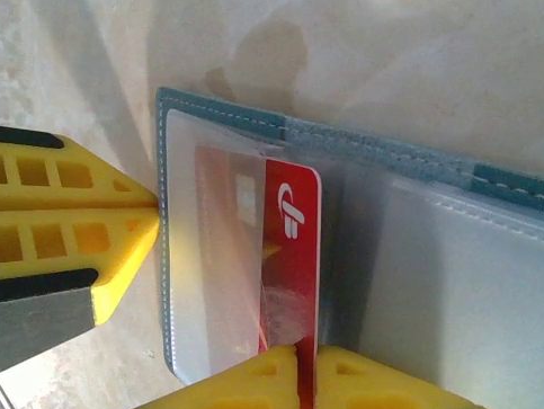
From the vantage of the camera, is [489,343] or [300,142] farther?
[300,142]

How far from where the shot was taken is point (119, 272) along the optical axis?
0.440 feet

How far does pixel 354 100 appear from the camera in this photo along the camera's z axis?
9.0 centimetres

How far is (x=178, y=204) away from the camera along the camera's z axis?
0.139 m

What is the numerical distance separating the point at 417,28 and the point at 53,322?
0.125 meters

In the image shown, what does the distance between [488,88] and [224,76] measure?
0.072 meters

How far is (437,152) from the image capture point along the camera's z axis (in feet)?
0.255

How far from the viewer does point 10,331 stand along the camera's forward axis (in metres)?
0.125

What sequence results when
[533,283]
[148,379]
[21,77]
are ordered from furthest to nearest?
[21,77] > [148,379] > [533,283]

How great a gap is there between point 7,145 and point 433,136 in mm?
120

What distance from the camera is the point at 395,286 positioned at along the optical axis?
8.9cm

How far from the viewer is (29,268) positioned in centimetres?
11.9

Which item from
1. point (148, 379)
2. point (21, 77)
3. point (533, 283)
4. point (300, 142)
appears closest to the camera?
point (533, 283)

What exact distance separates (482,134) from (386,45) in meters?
0.025

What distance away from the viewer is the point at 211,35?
12.2 centimetres

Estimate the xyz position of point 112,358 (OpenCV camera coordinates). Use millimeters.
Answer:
(-80, 78, 228)

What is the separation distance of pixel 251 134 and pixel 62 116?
0.147 m

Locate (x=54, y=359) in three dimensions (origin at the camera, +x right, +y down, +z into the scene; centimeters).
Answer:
(-15.1, 10.9, 31.9)

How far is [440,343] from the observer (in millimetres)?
83

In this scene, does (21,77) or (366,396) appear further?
(21,77)

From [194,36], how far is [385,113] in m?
0.069

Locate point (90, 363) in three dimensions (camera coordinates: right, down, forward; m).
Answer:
(-0.101, 0.089, 0.255)

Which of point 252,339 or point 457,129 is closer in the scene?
point 457,129
